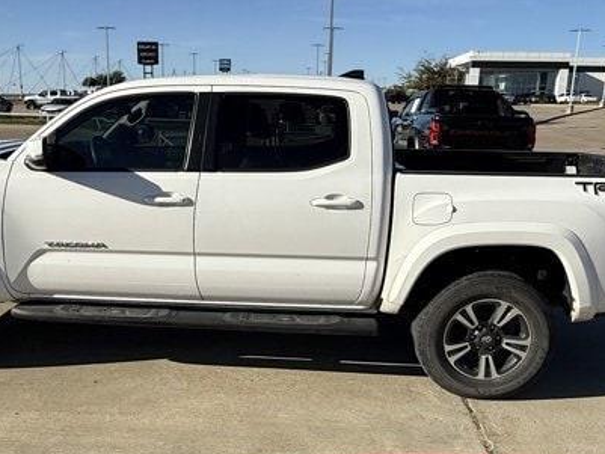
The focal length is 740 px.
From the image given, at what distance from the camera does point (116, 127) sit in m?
4.49

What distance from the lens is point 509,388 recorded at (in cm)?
445

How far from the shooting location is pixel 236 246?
435 centimetres

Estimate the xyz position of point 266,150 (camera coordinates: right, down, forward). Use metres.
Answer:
(-0.22, -0.46, 4.40)

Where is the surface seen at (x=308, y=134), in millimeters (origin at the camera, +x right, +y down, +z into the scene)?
(33, -545, 4417)

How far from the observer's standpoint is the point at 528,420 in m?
4.28

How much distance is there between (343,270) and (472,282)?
76cm

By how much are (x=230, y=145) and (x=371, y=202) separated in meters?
0.91

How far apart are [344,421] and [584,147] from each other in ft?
93.5

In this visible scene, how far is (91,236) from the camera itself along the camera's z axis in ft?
14.4

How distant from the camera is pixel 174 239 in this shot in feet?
14.3

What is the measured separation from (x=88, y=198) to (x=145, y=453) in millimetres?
1558

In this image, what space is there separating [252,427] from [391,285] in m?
1.15

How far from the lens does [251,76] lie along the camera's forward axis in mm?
4605

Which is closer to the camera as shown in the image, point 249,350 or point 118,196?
point 118,196

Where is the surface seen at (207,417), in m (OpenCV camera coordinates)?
(-0.54, 1.07, 4.11)

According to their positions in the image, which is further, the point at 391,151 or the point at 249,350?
the point at 249,350

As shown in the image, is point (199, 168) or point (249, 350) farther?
point (249, 350)

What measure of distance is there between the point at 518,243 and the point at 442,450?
123cm

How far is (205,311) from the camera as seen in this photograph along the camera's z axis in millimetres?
4467

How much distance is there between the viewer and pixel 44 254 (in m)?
4.43
